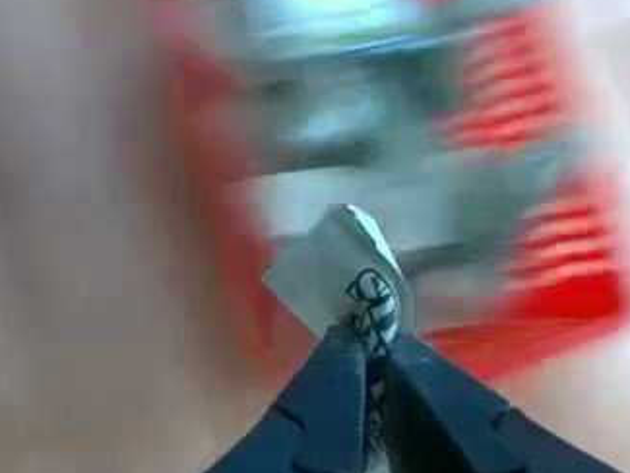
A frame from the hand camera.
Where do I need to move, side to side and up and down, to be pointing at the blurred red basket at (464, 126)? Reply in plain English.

The gripper is lined up with the blurred red basket at (464, 126) once it moves 3.4 centimetres to the right and 2.2 centimetres up.

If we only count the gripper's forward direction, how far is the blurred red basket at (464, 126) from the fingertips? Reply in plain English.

Measured along the approach axis, the fingertips are short of the blurred red basket at (464, 126) by 9.6 centimetres.

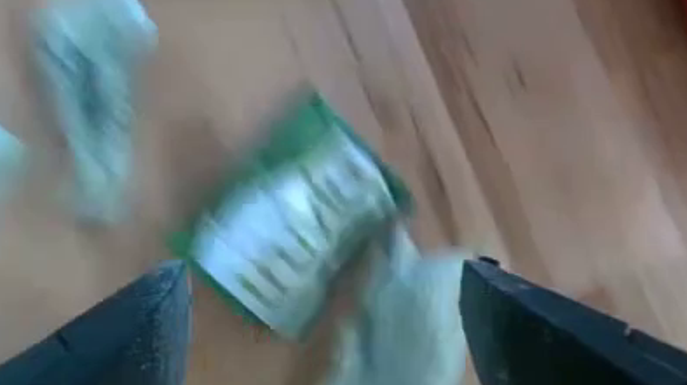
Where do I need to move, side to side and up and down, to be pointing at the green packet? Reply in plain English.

The gripper is lined up with the green packet once it moves 0.8 centimetres to the left and 0.0 centimetres up.

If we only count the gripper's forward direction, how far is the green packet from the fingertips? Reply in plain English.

Measured along the approach axis, the fingertips are short of the green packet by 1.8 centimetres.

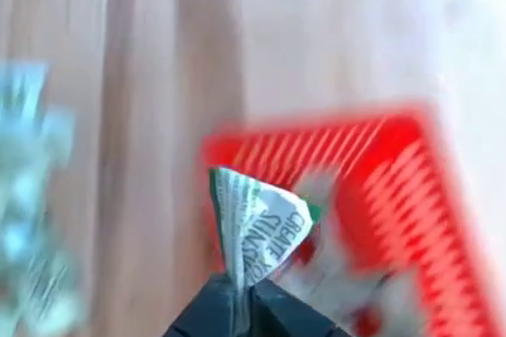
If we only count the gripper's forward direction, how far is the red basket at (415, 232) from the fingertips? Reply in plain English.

Measured along the approach axis, the fingertips are short of the red basket at (415, 232) by 9.3 centimetres.

